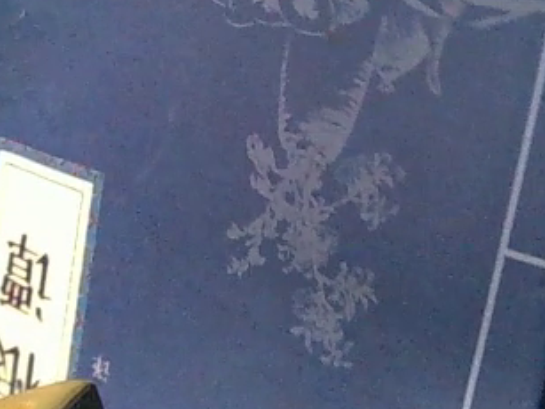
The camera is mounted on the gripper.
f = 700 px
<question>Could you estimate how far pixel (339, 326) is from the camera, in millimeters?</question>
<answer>100 millimeters</answer>
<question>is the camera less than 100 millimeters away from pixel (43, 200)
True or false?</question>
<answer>False</answer>
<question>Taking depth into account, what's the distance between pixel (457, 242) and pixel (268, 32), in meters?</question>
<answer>0.042 meters</answer>
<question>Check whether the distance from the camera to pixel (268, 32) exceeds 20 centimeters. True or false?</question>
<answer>False</answer>
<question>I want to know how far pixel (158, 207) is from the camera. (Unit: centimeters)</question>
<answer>12.0 centimeters</answer>
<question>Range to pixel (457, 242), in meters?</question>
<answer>0.088 meters</answer>
